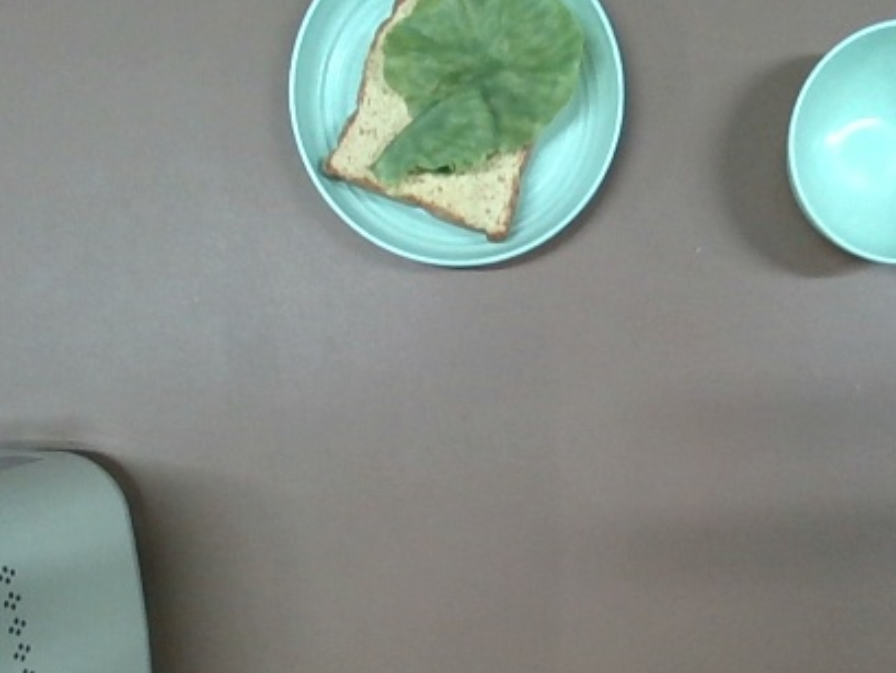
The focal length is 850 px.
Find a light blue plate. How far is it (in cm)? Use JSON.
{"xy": [570, 163], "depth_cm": 52.3}
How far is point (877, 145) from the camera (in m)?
0.521
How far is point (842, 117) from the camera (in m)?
0.514
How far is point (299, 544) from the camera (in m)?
0.560
